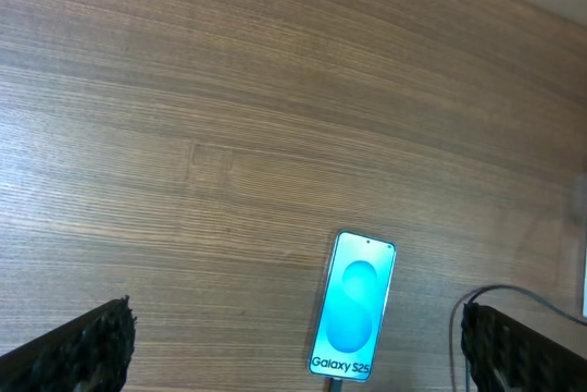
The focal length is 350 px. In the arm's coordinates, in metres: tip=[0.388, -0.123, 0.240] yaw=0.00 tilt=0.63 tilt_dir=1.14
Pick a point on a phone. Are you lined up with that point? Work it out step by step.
Phone: pixel (361, 266)
Spot straight below the gripper: (225, 259)
Offset right in the picture ≈ 0.139 m
Offset up in the picture ≈ -0.007 m
Picture right, in the arm's axes = (cos(yaw), sin(yaw)) = (cos(0.00), sin(0.00)) = (1.000, 0.000)
Picture up, in the arm's axes = (-sin(yaw), cos(yaw)) = (0.000, 1.000)
Move = offset right × picture right + offset up × picture up = 0.139 × (1.000, 0.000) + (-0.007) × (0.000, 1.000) = (0.139, -0.007) m
Target = tip + move = (0.388, -0.123) + (0.139, -0.007) = (0.527, -0.130) m
Distance to move = √(0.139² + (-0.007)²) = 0.139 m
Lined up (within 0.02 m)? 0.139 ≥ 0.02, so no
